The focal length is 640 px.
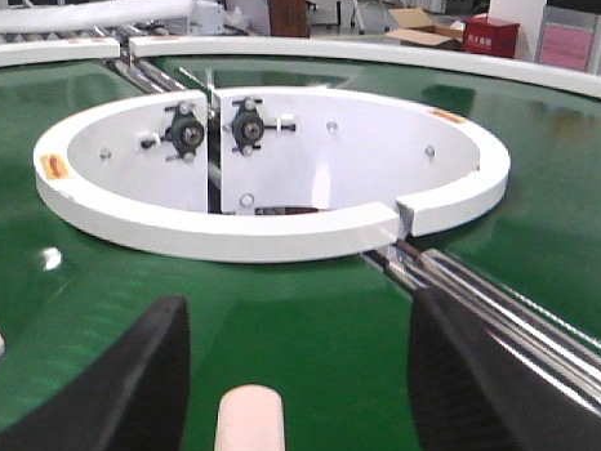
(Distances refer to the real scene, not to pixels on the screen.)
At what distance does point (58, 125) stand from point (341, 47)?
0.980 metres

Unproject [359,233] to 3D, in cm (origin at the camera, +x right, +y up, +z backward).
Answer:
(6.1, -0.8, -66.2)

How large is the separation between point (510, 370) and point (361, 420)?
0.395 metres

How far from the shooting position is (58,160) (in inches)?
30.60

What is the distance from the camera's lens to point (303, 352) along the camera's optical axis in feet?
1.737

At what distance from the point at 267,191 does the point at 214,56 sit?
59.0 centimetres

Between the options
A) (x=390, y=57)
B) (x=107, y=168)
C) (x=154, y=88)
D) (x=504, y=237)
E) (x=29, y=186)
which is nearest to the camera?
(x=504, y=237)

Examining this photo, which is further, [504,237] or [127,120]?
[127,120]

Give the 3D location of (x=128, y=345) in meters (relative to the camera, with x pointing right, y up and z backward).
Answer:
(-0.026, -0.018, -0.097)

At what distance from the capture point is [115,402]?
0.082m

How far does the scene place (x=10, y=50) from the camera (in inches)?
53.92

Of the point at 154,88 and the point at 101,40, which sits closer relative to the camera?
the point at 154,88

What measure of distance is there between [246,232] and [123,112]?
1.513 feet

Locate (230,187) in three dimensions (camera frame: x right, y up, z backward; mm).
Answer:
(-131, 71, -1188)

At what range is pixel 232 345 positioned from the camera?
53.1cm

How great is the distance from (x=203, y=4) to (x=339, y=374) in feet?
5.715

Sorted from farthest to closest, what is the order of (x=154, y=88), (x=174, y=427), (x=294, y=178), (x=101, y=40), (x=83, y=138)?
(x=101, y=40) > (x=154, y=88) > (x=294, y=178) > (x=83, y=138) > (x=174, y=427)

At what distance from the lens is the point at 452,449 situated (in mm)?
100

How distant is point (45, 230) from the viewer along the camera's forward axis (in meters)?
0.694

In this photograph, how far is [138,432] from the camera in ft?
0.291

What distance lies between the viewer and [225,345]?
531mm

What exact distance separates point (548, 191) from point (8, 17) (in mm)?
1723

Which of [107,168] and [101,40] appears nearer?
[107,168]
